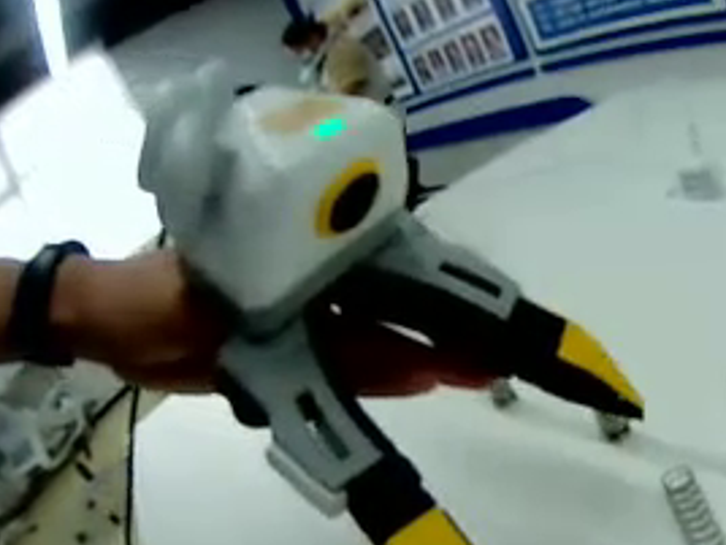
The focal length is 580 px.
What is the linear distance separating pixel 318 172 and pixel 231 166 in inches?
1.01

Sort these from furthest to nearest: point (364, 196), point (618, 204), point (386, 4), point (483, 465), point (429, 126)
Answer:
point (429, 126) > point (386, 4) > point (618, 204) > point (483, 465) > point (364, 196)

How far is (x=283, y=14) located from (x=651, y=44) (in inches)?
133.05

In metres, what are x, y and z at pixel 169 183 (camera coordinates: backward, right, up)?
(-0.155, -0.056, 0.027)

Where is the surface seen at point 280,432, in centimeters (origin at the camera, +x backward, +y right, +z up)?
(-17.4, -2.7, -4.8)

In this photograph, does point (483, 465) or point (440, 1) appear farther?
point (440, 1)

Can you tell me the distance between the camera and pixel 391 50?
12.322ft

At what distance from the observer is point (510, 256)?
0.548 meters

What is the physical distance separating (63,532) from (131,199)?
2404 mm

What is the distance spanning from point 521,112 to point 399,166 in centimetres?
314.9

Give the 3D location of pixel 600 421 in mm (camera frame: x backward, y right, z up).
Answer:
(-261, 119, -74)

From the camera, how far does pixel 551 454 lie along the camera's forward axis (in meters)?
0.278

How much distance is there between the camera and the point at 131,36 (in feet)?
13.431

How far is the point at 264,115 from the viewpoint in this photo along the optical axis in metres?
0.168

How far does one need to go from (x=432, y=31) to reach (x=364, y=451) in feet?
11.576

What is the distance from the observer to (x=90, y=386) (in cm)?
418.6

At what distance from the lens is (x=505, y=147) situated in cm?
337.7

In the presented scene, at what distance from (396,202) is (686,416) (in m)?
0.185

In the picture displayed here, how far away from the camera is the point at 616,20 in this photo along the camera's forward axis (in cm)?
223.3

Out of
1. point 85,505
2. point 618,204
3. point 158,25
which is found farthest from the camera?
point 158,25

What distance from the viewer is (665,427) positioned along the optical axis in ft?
0.817

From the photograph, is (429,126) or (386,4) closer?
(386,4)

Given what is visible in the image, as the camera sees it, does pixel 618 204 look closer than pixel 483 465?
No
